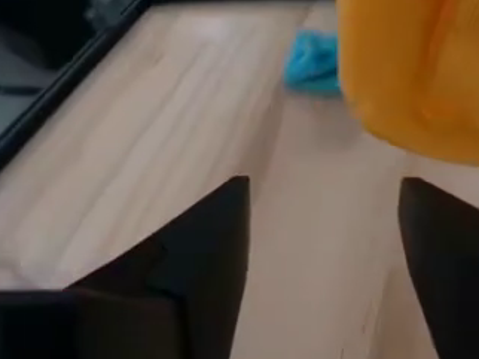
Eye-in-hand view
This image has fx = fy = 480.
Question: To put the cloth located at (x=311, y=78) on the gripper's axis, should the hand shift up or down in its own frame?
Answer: down

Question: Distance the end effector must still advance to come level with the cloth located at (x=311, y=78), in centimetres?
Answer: 36.1

